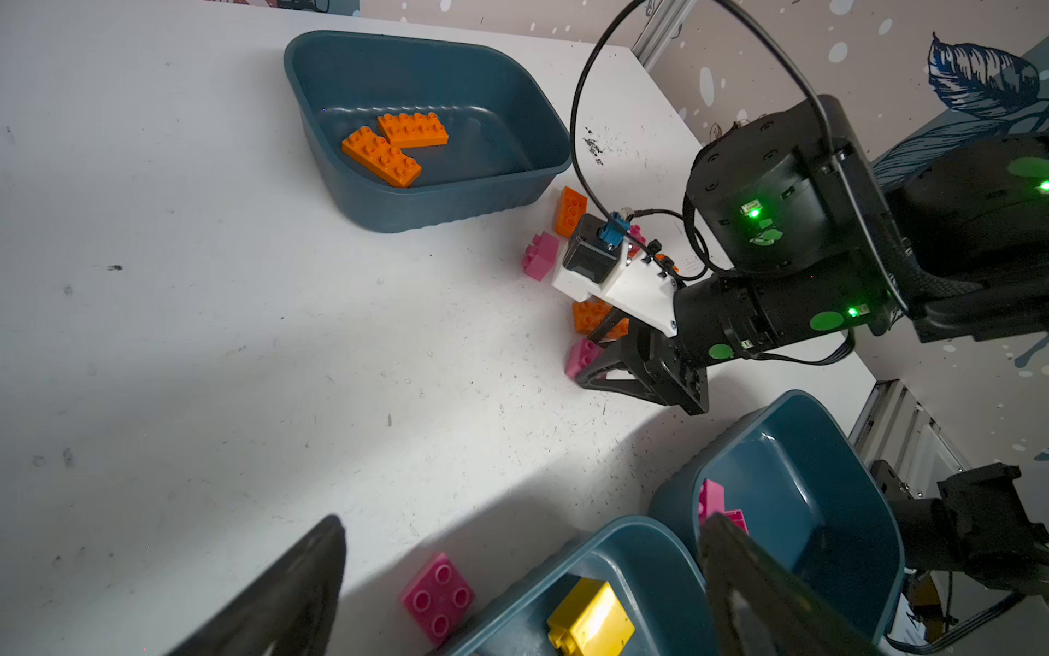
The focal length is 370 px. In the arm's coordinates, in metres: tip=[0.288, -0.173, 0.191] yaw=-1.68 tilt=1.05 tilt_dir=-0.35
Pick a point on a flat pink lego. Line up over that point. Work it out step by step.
Flat pink lego: at (438, 596)
Spot straight below the gripper: (407, 547)
Gap right in the picture: about 0.018 m
Gap up in the picture: about -0.023 m
Picture right, in the arm's axes = (cos(yaw), sin(yaw)) = (cos(-1.68), sin(-1.68)) = (-0.109, -0.994)
Picture up, in the arm's axes = (-sin(yaw), cos(yaw)) = (0.994, -0.109)
Move = gap right * picture right + gap up * picture up = 0.018 * (-0.109, -0.994) + (-0.023) * (0.994, -0.109) = (-0.025, -0.015) m
Target = tip + move = (0.288, -0.173) + (-0.025, -0.015) = (0.263, -0.188) m
Distance to move = sqrt((-0.025)^2 + (-0.015)^2) = 0.029 m
Lined up before moving (within 0.02 m)? 0.029 >= 0.02, so no
